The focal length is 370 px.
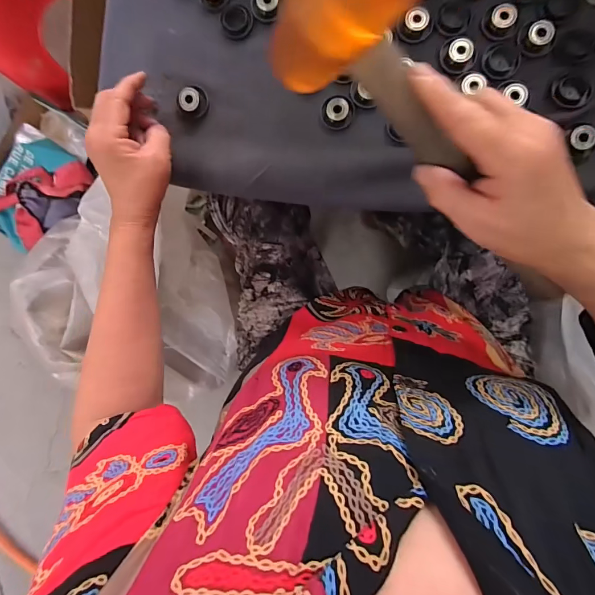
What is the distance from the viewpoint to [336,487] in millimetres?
213

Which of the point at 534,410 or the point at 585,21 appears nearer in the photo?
the point at 534,410

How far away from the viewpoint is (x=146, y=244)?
0.356 metres

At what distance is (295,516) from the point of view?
205mm

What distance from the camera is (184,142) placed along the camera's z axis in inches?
14.75

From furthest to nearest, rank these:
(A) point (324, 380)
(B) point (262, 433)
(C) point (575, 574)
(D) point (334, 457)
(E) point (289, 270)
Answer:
(E) point (289, 270) → (A) point (324, 380) → (B) point (262, 433) → (D) point (334, 457) → (C) point (575, 574)

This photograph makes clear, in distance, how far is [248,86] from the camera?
0.359m

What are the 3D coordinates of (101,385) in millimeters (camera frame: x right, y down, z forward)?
(-186, 83, 341)

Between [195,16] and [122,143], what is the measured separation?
17.1 cm

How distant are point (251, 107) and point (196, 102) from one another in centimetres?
5.6

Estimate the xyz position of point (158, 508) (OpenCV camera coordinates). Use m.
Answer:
(-0.098, 0.147, 0.257)

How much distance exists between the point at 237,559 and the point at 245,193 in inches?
12.16

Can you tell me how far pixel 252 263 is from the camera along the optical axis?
474mm

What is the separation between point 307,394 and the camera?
287mm

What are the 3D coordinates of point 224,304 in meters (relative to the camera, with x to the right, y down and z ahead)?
(-0.150, 0.013, 0.743)

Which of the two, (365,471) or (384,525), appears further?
(365,471)

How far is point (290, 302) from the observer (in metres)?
0.484

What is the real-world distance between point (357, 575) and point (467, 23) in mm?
449

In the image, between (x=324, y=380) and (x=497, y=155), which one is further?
(x=324, y=380)

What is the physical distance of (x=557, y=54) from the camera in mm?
348

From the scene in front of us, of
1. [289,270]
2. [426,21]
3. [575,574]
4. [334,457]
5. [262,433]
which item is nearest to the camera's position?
[575,574]

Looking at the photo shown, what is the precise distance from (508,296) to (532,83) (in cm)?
22.2

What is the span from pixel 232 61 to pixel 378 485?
1.280 feet
